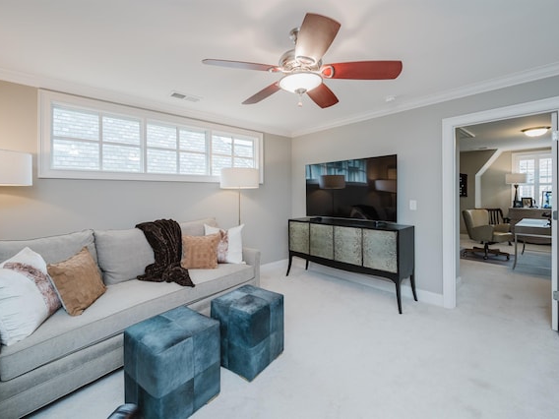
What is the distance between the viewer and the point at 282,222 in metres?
4.69

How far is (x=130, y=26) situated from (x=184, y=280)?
6.59 ft

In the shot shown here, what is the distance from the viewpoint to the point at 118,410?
3.01 feet

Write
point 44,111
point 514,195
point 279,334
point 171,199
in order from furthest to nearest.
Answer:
point 514,195, point 171,199, point 44,111, point 279,334

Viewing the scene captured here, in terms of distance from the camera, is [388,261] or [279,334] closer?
[279,334]

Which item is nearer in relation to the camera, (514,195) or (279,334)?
(279,334)

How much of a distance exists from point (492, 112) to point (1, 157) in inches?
171

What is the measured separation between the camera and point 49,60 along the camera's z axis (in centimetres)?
227

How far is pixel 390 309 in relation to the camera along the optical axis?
2.95 meters

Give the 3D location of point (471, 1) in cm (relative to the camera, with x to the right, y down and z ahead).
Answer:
(114, -123, 152)

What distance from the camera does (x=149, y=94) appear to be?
3029 mm

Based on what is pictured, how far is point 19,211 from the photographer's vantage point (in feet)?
8.24

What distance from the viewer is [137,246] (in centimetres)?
272

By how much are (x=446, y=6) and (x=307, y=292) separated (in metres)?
3.07

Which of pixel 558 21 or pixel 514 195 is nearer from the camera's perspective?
pixel 558 21

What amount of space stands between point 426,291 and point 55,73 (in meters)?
4.50

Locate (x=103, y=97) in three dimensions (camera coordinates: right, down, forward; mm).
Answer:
(-1885, -1204, 2902)

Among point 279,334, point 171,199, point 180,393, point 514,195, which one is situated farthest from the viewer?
point 514,195

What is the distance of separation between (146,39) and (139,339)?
6.73 feet

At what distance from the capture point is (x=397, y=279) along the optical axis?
289 centimetres

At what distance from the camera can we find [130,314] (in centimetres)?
199

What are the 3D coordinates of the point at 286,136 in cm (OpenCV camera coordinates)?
(14, -130, 469)

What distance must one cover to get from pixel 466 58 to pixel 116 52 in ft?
9.40
